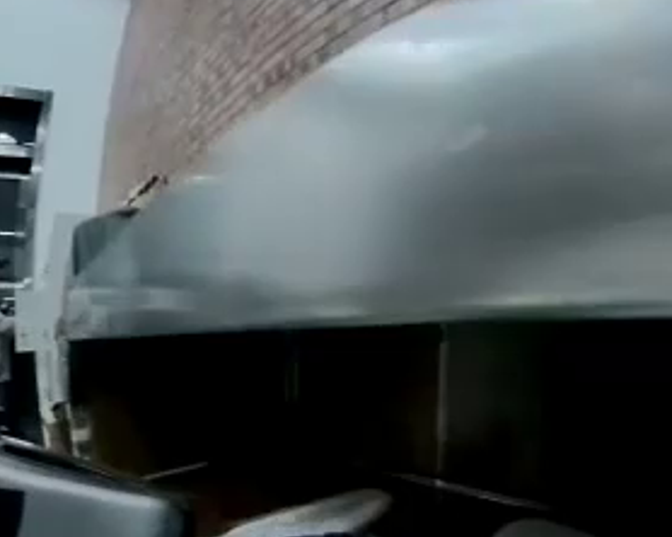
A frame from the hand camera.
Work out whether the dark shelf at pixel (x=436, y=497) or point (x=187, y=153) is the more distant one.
Point (x=187, y=153).
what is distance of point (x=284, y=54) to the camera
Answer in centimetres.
Approx. 108.5 cm.
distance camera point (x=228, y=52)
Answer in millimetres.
Approx. 1378 mm.
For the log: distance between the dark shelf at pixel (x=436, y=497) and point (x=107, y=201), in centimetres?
Approx. 314.6 cm.
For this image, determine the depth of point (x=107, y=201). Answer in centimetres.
Approx. 274.4 cm.
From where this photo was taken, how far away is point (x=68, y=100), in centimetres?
Approx. 303.2 cm.
